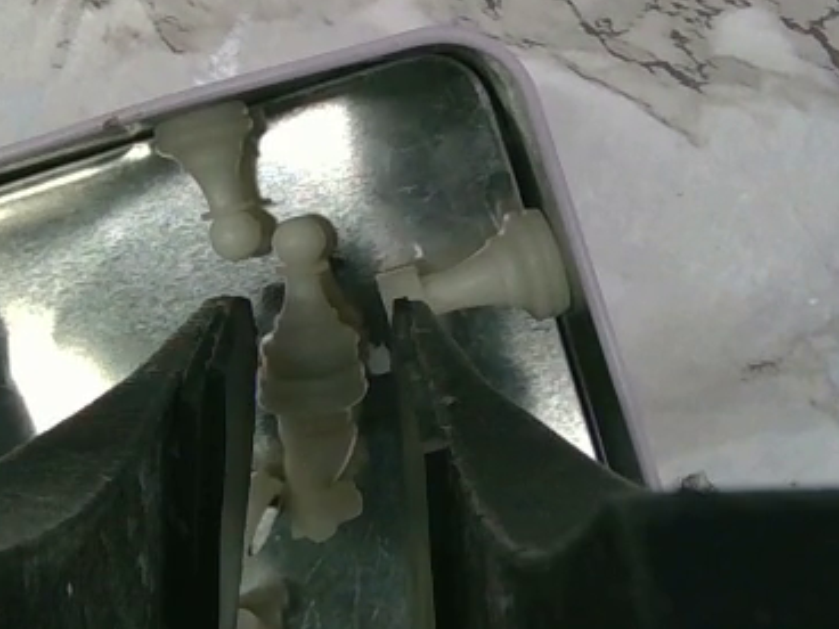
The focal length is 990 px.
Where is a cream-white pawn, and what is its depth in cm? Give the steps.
Location: (204, 135)
Edges: (196, 110), (246, 259)
Size in pixels = √((246 − 196)² + (259 − 110)²) = 157 px
Real size ≈ 2.5 cm
Distance = focal length × real size ÷ size in pixels = 990 × 2.5 ÷ 157 = 15.8 cm
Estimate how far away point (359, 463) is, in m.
0.167
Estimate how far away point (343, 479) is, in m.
0.164
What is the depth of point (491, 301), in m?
0.154
